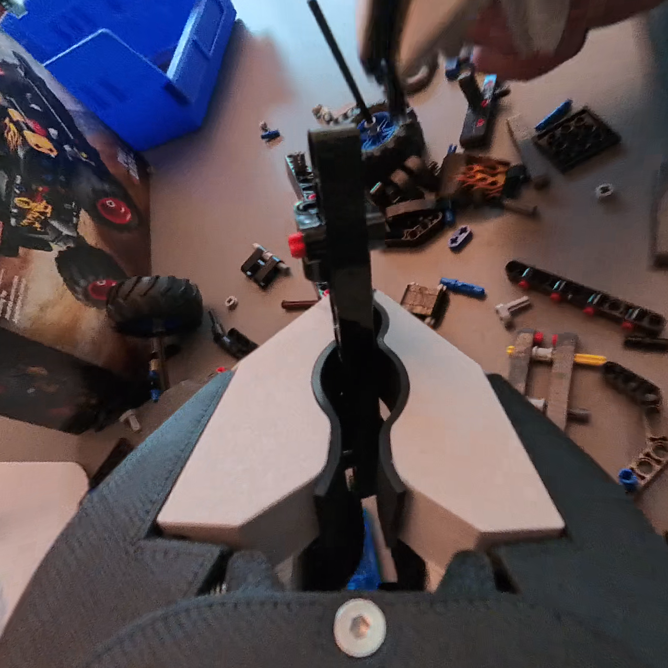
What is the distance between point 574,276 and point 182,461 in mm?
191

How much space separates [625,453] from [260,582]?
0.16m

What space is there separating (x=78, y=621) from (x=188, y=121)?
1.433 feet

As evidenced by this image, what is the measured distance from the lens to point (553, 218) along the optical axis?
211 mm

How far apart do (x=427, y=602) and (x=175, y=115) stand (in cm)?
45.1

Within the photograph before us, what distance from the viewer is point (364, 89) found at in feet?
1.07

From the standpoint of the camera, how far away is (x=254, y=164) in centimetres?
35.4

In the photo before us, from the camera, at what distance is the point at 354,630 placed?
0.169 feet

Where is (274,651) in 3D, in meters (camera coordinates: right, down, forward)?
(-0.006, 0.035, 0.048)

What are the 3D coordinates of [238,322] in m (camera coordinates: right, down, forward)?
(-0.062, -0.008, 0.286)

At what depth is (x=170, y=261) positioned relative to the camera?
35.1 cm

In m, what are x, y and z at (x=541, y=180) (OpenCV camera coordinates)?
(0.111, -0.082, 0.217)

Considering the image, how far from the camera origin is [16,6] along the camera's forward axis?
2.15m

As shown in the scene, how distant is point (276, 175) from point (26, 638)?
324 millimetres

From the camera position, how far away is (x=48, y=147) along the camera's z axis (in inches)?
12.29

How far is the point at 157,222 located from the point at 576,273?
338mm

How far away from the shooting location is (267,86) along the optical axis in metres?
0.40

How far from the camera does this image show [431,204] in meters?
0.24
